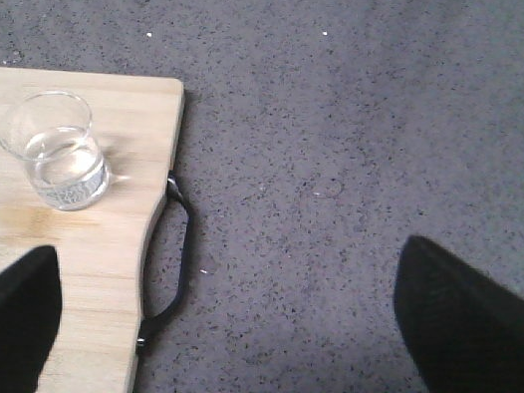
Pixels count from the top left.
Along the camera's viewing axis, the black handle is 27.0cm out.
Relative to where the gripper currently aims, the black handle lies 4.4cm left and 11.8cm down.
